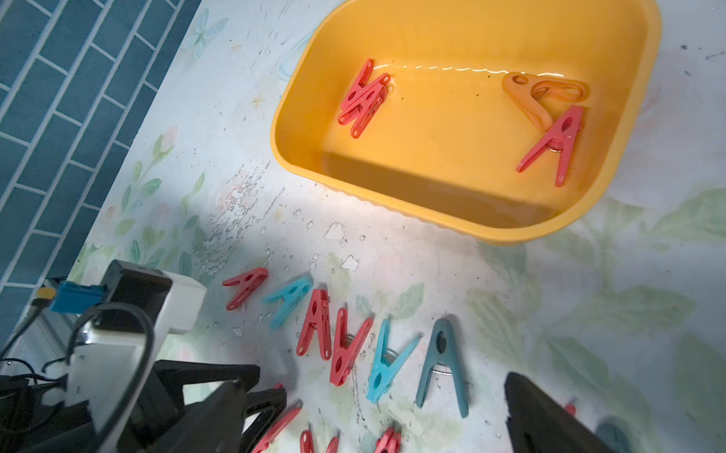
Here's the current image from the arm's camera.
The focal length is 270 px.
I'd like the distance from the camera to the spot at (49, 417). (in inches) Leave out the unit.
5.0
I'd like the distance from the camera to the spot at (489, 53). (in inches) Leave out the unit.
9.2
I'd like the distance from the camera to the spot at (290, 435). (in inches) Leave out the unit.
9.0
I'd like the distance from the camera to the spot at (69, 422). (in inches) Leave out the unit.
5.0
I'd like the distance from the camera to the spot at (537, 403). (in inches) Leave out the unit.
2.8
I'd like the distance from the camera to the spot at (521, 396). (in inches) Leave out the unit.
3.1
